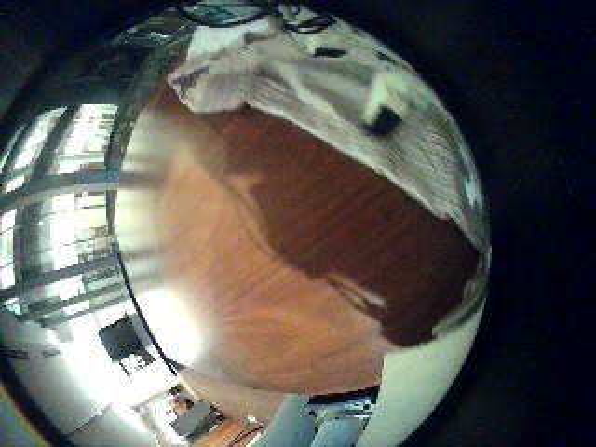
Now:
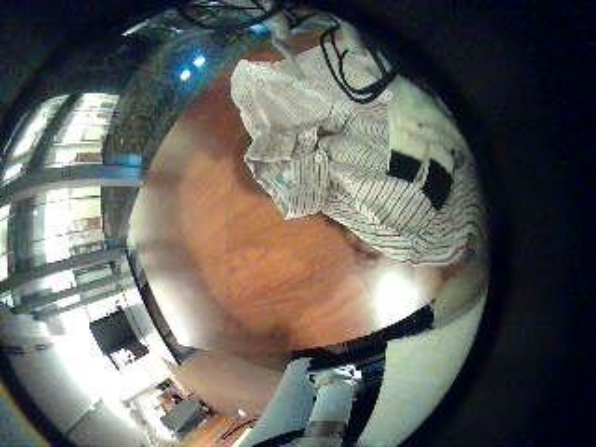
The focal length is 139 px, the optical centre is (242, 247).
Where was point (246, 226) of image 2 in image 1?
[187, 196]
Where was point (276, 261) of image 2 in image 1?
[231, 250]
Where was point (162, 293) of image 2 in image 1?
[141, 299]
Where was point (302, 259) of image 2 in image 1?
[277, 240]
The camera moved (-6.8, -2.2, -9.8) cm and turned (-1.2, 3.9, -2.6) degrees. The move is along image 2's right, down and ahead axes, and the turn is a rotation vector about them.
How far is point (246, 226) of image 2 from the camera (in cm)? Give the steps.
Same point in image 1: (187, 196)
Lens distortion: small
With the camera's turn undone = (187, 196) rotated by (1.2, -3.9, 2.6) degrees = (178, 188)
Parallax in x = 178 − 246 = -68 px
Pixels from centre = 178 − 242 = -64 px
Depth = (focal length × move right − pixels from centre × move ahead) ÷ parallax = (139 × (-6.8) − (-64) × (-9.8)) ÷ (-68) = (-945.2 − 627.2) ÷ (-68) = -1572.4 ÷ (-68) = 23.1 cm
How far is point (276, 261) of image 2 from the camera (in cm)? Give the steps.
Same point in image 1: (231, 250)
Lens distortion: small
With the camera's turn undone = (231, 250) rotated by (1.2, -3.9, 2.6) degrees = (221, 246)
Parallax in x = 221 − 276 = -55 px
Pixels from centre = 221 − 242 = -21 px
Depth = (focal length × move right − pixels from centre × move ahead) ÷ parallax = (139 × (-6.8) − (-21) × (-9.8)) ÷ (-55) = (-945.2 − 205.8) ÷ (-55) = -1151 ÷ (-55) = 20.9 cm
